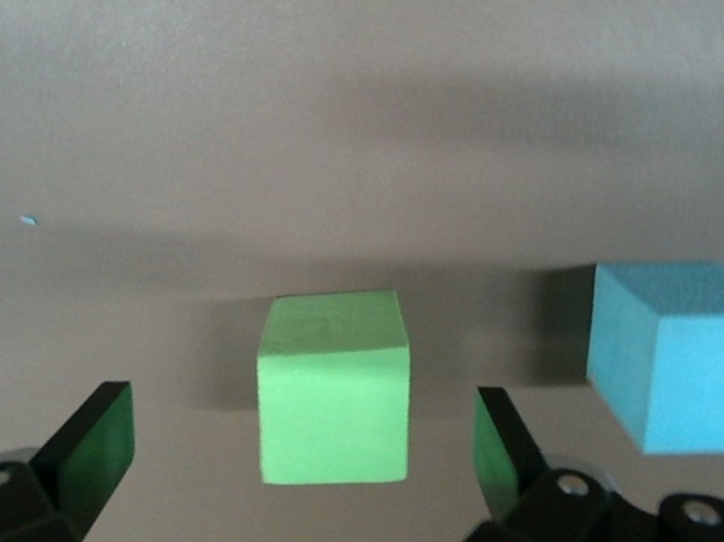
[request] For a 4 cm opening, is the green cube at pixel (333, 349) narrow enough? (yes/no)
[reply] no
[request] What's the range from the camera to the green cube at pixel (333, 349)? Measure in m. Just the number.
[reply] 0.228
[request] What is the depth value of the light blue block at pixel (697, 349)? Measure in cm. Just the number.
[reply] 22.7
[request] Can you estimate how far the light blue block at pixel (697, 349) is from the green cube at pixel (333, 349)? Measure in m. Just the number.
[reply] 0.144
